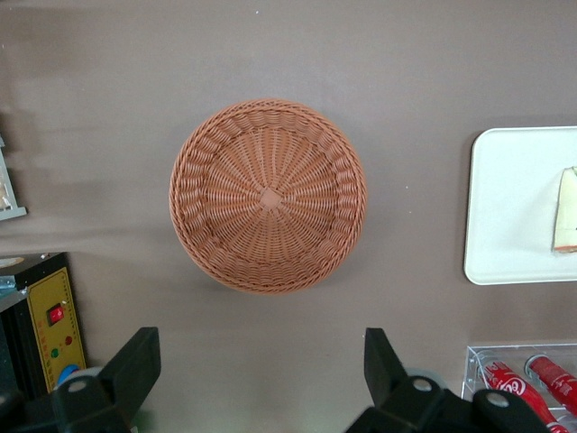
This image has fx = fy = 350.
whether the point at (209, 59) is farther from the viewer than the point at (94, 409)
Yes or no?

yes

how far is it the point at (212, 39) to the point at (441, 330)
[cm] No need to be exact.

62

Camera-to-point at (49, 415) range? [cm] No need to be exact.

10

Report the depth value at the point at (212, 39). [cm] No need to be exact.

53

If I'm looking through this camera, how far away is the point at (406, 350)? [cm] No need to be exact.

64

